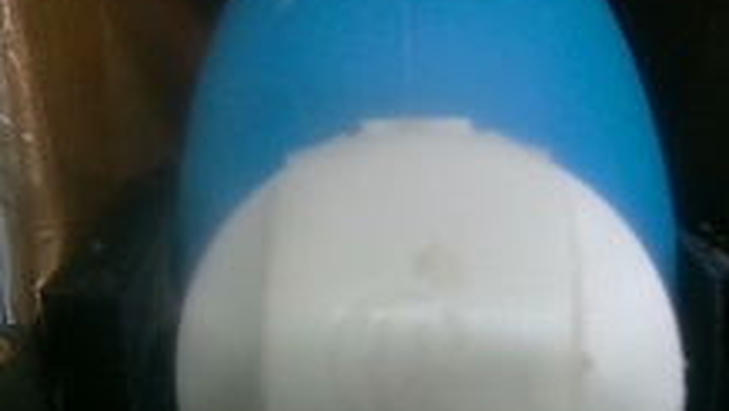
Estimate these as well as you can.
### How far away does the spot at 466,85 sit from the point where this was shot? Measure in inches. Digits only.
2.9

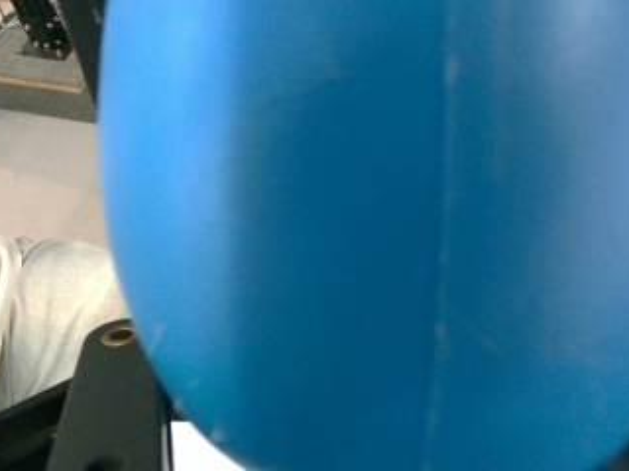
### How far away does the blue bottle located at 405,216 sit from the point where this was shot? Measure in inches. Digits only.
2.0

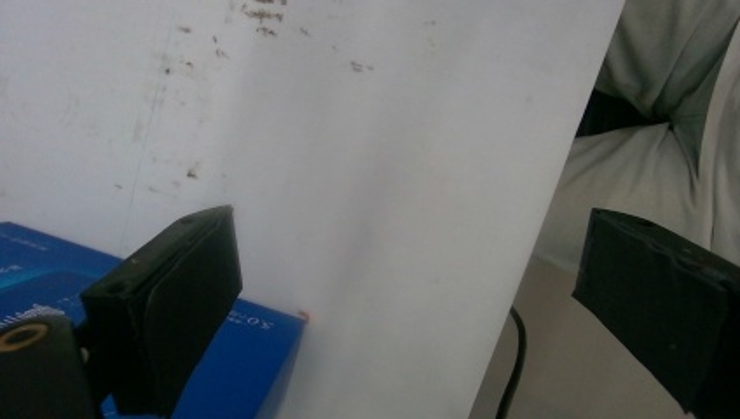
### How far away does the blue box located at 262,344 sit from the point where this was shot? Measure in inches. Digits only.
9.5

